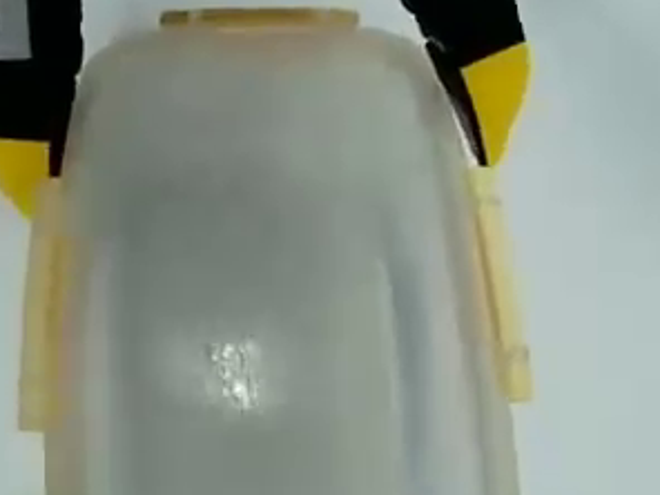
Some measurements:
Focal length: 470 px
Check whether point (248,235) lies at a greater depth than point (393,3).
nope
At what distance from the camera does point (458,208) appear (inches)? Number only.
7.5
From this vantage point, how far off is point (522,195) (inches)? Number only.
8.5
Is point (542,59) farther from the camera than point (600,478), or is it the other way around?
point (542,59)
How far back from the lens is point (366,212) (inches)? Number only.
7.5
